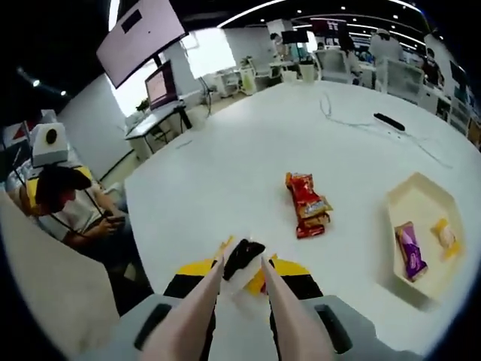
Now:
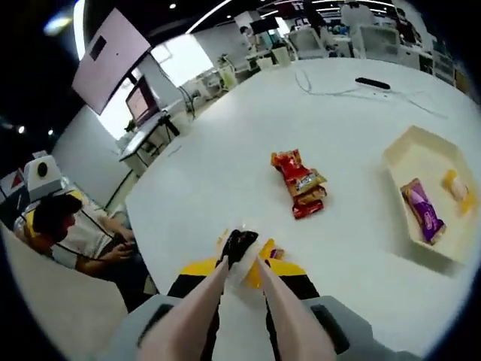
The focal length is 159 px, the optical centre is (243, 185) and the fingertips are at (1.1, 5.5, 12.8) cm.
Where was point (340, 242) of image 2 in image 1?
[333, 266]
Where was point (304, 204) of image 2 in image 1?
[309, 226]
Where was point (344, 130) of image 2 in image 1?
[355, 163]
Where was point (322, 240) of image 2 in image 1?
[318, 261]
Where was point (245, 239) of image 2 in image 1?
[252, 249]
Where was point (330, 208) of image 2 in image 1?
[330, 234]
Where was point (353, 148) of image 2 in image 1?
[360, 182]
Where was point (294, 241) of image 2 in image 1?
[295, 257]
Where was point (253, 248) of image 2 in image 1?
[258, 259]
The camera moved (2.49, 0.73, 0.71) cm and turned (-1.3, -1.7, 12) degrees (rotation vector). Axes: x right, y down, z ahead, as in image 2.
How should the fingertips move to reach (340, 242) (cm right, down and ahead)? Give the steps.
In image 1: (333, 266)
Lens distortion: too large to triangulate
Depth ≈ 13.9 cm
Right of the camera ≈ 10.3 cm
Down from the camera ≈ 6.0 cm
From the fingertips = (right, down, depth) - fingertips = (10.3, 6.0, 13.9) - (1.1, 5.5, 12.8) = (9.2, 0.5, 1.1) cm
Would closing now pinch that exact spot? no
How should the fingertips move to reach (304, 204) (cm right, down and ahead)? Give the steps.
In image 1: (309, 226)
Lens distortion: too large to triangulate
Depth ≈ 17.1 cm
Right of the camera ≈ 7.0 cm
Down from the camera ≈ 2.1 cm
From the fingertips = (right, down, depth) - fingertips = (7.0, 2.1, 17.1) - (1.1, 5.5, 12.8) = (5.9, -3.4, 4.3) cm
Would closing now pinch that exact spot? no
